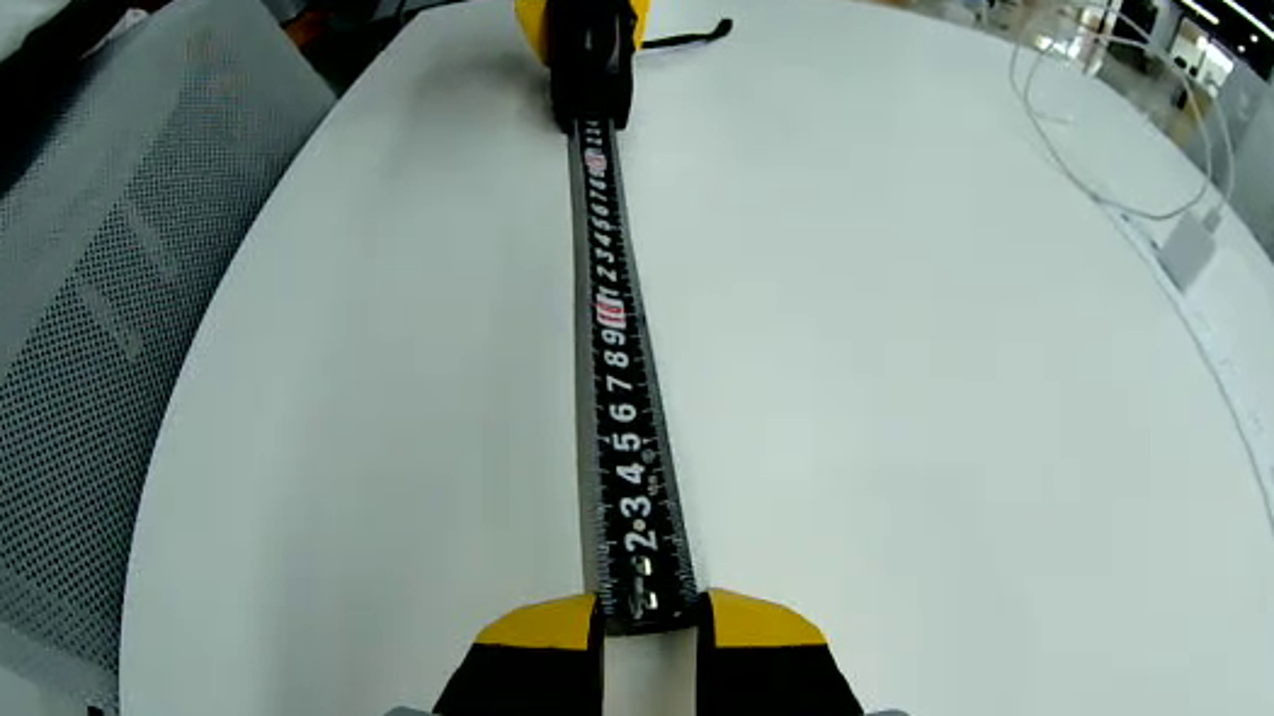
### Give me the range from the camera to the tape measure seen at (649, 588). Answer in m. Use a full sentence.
Along the camera's viewing axis, the tape measure seen at (649, 588) is 0.117 metres out.

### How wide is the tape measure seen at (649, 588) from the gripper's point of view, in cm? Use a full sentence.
To fit around the tape measure seen at (649, 588), the fingers should spread 2.5 centimetres.

